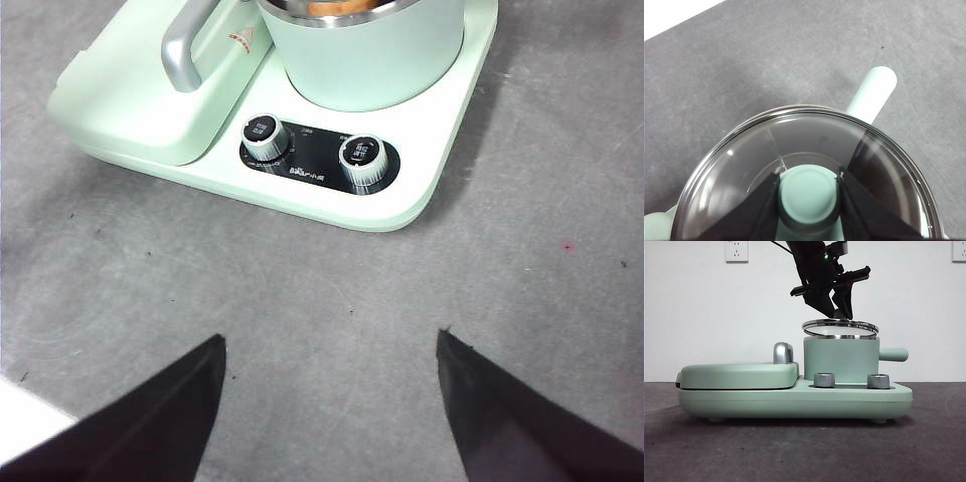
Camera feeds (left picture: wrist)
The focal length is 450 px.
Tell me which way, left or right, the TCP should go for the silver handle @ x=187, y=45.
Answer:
left
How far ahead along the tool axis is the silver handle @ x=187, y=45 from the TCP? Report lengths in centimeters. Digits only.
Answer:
27.5
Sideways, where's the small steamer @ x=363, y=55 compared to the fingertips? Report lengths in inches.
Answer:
right 0.9
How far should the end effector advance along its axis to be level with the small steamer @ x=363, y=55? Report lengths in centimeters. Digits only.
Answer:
23.5
